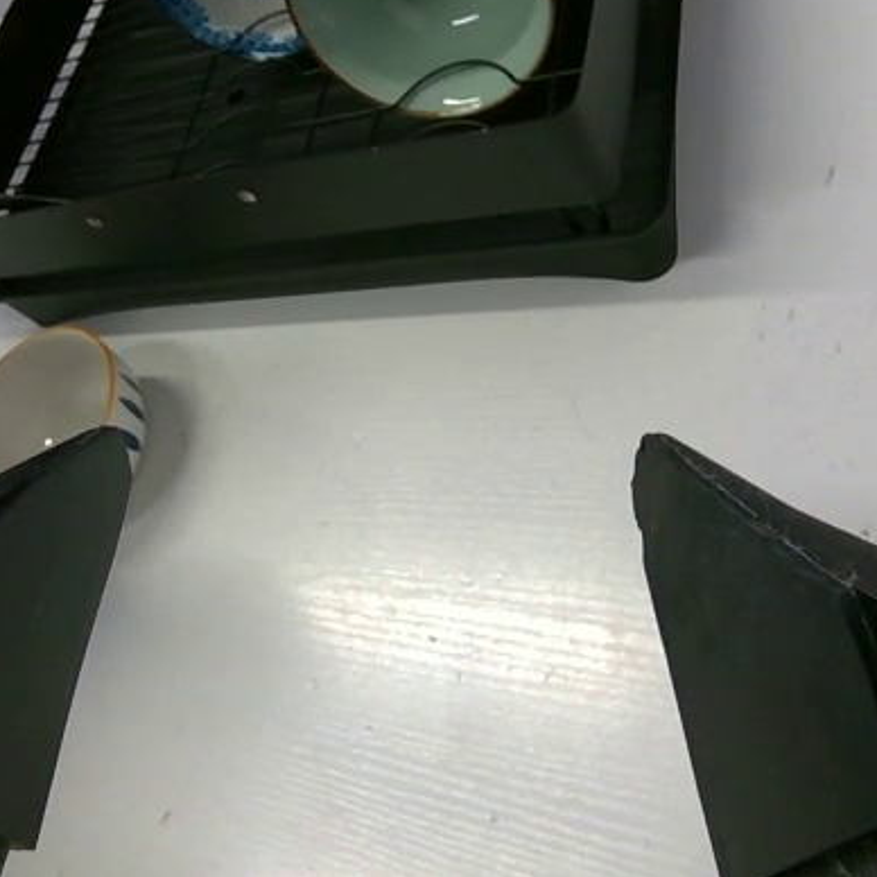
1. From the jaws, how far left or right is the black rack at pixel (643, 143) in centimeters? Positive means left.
-9.9
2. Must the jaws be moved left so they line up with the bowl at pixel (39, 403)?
yes
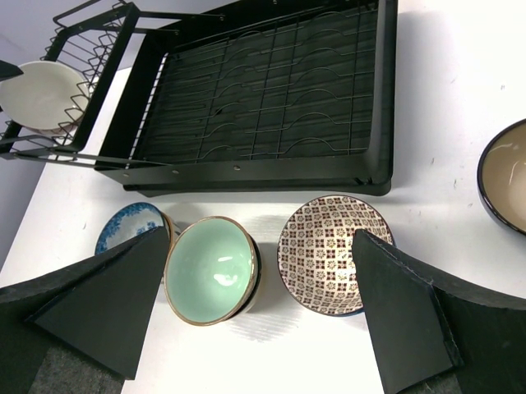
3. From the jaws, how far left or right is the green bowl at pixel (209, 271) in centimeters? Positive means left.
6.9
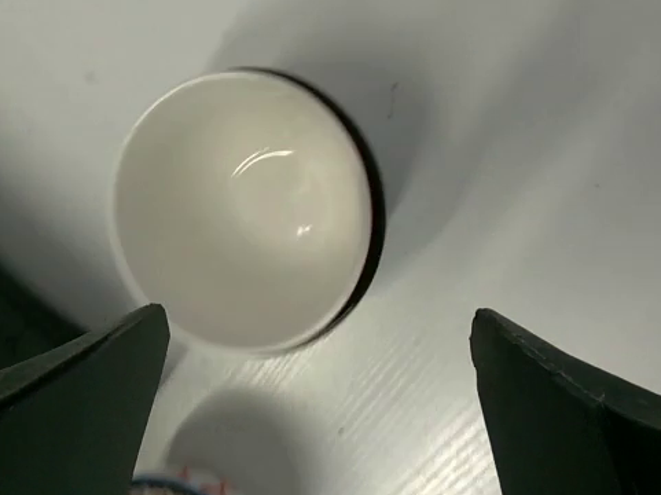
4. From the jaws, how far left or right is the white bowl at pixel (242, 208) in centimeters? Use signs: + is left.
4.8
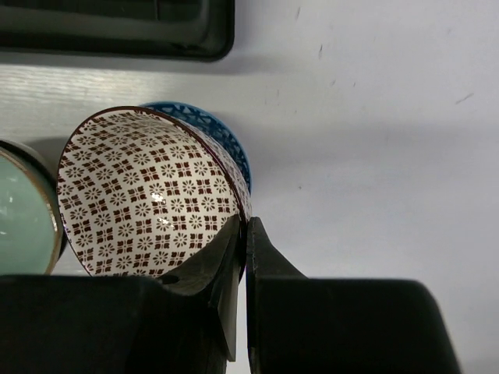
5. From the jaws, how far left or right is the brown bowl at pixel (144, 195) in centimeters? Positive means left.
6.4
